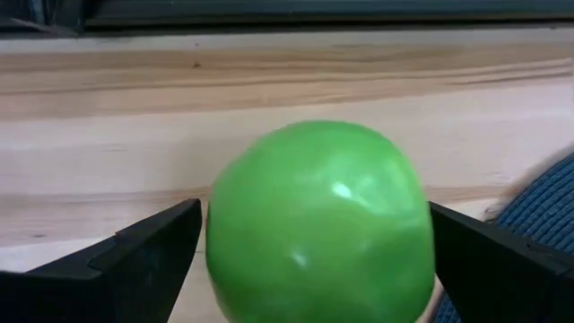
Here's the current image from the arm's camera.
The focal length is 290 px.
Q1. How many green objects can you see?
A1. There is one green object.

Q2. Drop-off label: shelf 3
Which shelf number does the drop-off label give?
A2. Shelf 3.

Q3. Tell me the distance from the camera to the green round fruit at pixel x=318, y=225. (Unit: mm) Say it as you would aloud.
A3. Seventy-five millimetres

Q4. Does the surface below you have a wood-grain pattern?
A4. Yes, it does.

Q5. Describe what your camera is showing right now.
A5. A shiny, rounded green object is right in front of the camera between two dark gripper fingers, above a light wood-grain surface with a dark blue textured item at the right edge.

